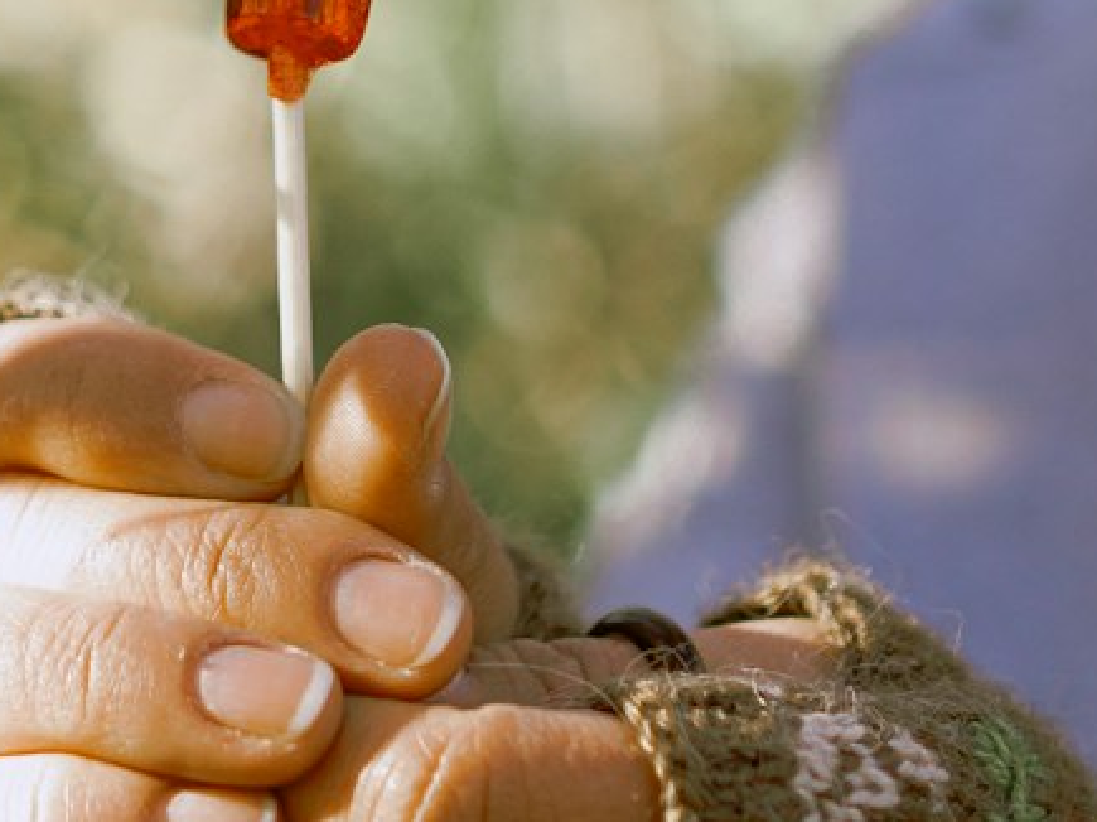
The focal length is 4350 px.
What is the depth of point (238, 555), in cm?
38.3
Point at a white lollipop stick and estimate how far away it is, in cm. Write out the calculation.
Location: (291, 248)
Endpoints: (288, 99), (298, 407)
Apparent size = √((298 - 288)² + (407 - 99)²) = 308 px
Real size ≈ 2.8 cm
Distance from the camera = focal length × real size / apparent size = 4350 × 2.8 / 308 = 39.5 cm
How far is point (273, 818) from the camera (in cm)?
37.9
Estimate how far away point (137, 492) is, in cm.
39.6
